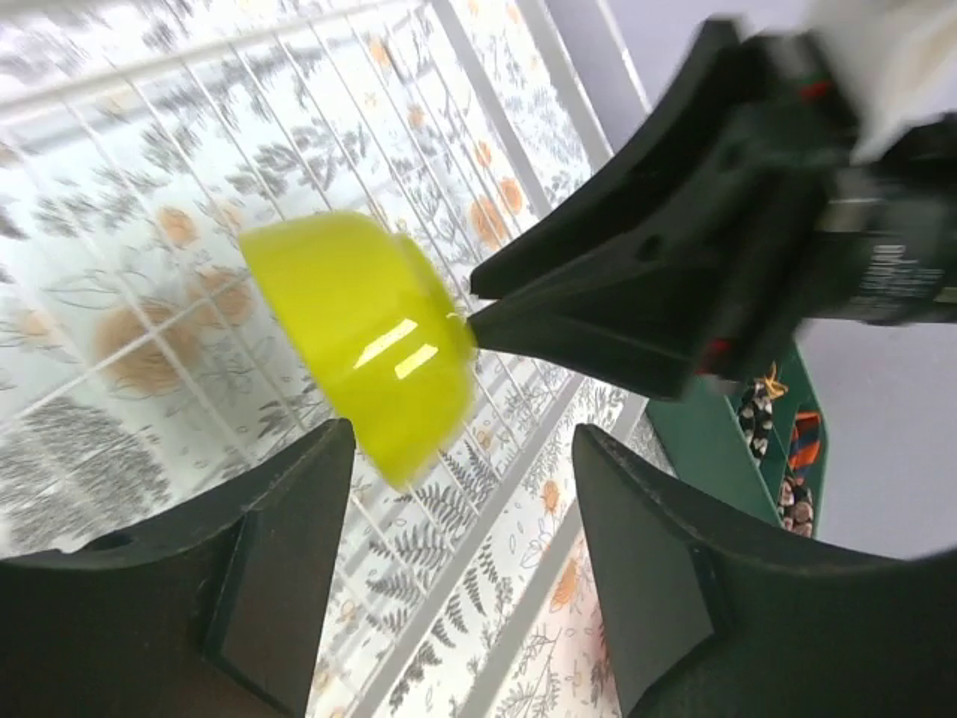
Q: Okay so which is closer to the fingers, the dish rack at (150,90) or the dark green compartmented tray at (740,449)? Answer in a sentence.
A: If you compare the dish rack and the dark green compartmented tray, the one nearest the gripper jaws is the dish rack.
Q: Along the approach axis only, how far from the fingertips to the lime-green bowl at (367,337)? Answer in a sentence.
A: The forward offset of the lime-green bowl from the gripper's fingertips along the gripper's pointing direction is 1.5 in.
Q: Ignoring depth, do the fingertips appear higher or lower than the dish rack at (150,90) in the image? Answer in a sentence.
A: The fingertips are lower in the image.
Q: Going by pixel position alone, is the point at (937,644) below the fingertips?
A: Yep.
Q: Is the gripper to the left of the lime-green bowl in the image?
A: Nope.
